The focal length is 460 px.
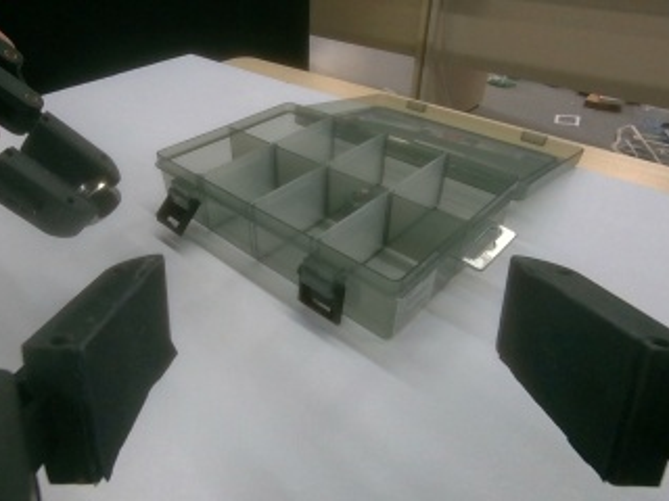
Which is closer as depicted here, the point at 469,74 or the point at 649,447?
the point at 649,447

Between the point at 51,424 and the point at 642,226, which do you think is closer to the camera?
the point at 51,424

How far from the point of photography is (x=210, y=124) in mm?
442

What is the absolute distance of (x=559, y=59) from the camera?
1517 mm

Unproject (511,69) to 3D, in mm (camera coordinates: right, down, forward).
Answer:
(605, -625, 1622)

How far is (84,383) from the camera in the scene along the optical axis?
0.061 meters

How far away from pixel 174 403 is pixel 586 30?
166.1cm

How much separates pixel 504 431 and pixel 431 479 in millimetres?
40

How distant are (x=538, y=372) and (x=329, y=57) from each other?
2866 mm

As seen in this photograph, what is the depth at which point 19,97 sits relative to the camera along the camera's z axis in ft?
0.574

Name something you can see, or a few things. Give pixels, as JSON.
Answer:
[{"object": "box", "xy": [354, 209]}]

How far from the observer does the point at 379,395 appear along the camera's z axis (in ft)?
0.676

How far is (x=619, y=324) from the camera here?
0.241ft

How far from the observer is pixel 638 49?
4.555 ft

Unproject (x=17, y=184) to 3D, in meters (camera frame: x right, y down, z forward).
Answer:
(-0.119, -0.025, 0.161)

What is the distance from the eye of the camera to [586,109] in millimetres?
2288

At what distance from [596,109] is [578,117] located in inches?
6.12

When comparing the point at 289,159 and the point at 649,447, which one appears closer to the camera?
the point at 649,447
